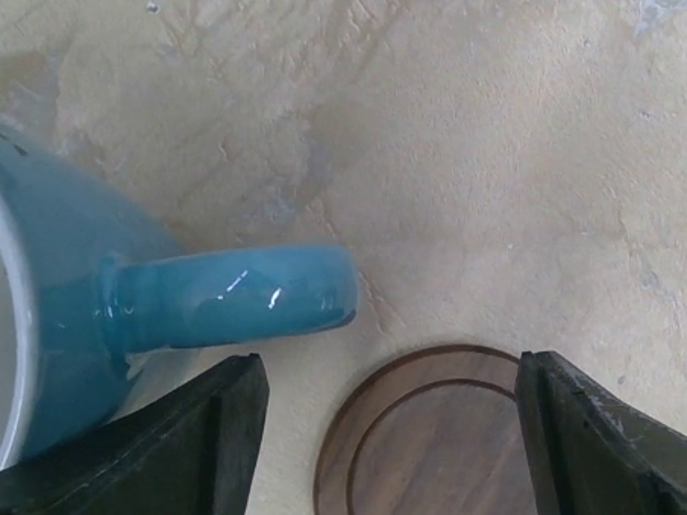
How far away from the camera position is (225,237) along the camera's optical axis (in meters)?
0.21

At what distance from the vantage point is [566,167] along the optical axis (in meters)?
0.21

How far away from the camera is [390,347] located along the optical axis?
20.9 cm

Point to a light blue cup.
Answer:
(64, 282)

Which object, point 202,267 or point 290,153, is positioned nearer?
point 202,267

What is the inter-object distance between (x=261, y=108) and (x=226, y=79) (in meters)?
0.01

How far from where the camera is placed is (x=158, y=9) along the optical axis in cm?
20.5

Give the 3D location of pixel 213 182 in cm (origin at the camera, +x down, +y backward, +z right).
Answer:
(-2.3, -20.6, -3.9)

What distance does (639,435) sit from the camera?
8.9cm

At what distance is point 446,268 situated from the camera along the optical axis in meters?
0.21

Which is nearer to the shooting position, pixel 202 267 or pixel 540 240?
pixel 202 267

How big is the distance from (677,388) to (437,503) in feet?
0.30

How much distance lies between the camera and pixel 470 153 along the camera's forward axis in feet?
0.69

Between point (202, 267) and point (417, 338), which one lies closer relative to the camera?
point (202, 267)

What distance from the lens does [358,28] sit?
8.19 inches

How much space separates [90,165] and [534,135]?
139mm

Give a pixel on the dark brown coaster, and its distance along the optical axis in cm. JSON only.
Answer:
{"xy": [426, 479], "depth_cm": 20.5}

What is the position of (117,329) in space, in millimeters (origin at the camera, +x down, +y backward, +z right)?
(13, -122, -40)

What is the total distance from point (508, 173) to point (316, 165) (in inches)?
2.48
